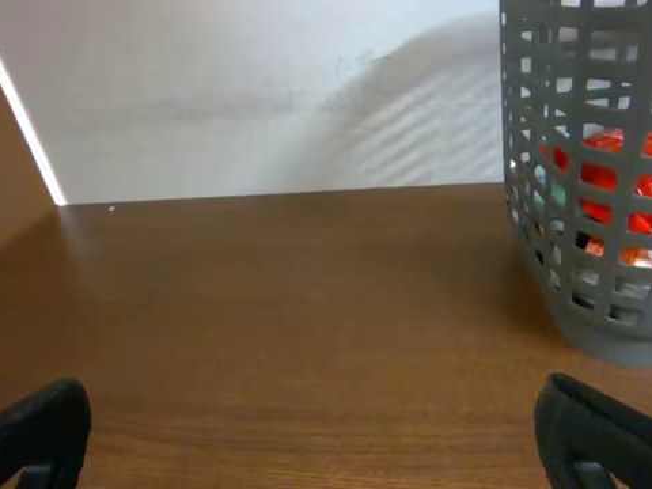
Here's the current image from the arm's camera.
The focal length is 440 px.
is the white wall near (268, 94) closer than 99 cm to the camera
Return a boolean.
true
